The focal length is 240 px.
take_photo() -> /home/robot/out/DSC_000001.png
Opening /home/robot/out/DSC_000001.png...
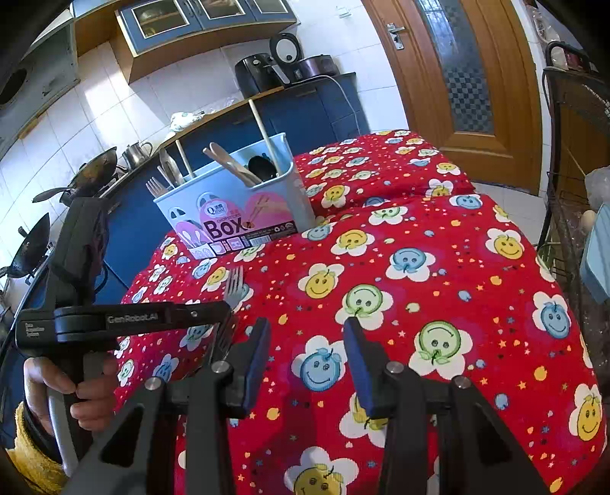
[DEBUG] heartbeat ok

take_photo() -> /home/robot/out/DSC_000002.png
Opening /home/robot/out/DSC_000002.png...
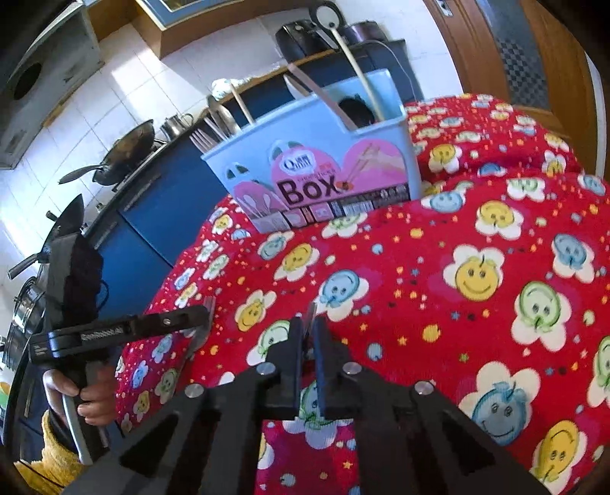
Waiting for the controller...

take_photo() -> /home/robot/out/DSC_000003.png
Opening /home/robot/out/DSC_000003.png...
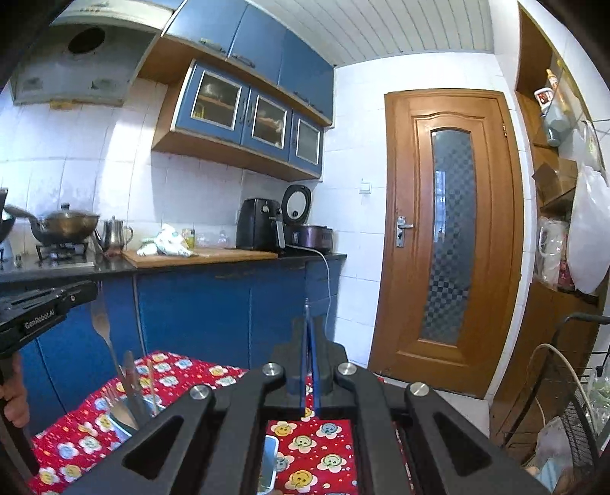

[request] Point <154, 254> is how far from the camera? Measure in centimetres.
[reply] 68.3 centimetres.
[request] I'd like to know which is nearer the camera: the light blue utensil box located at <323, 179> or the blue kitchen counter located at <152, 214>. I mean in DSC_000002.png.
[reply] The light blue utensil box.
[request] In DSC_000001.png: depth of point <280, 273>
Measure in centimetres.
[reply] 22.0 centimetres.
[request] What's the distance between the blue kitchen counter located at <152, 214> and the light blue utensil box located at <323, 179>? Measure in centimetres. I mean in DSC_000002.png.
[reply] 61.7 centimetres.
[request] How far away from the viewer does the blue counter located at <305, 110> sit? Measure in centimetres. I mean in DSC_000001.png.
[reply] 97.2 centimetres.
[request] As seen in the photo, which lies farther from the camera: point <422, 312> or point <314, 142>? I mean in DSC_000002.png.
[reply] Point <314, 142>.
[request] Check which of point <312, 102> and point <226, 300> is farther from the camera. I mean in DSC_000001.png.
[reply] Point <312, 102>.
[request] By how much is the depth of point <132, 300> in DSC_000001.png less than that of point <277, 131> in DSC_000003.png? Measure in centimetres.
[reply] 88.2 centimetres.
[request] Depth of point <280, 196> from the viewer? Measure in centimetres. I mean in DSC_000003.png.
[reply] 170.5 centimetres.
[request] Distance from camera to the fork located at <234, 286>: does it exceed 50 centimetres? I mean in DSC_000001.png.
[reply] Nope.
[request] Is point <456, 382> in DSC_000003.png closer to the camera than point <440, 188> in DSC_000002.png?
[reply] Nope.
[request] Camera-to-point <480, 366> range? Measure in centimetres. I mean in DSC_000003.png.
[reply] 100.9 centimetres.
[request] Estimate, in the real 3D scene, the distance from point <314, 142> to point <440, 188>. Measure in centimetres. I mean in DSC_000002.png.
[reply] 13.0 centimetres.
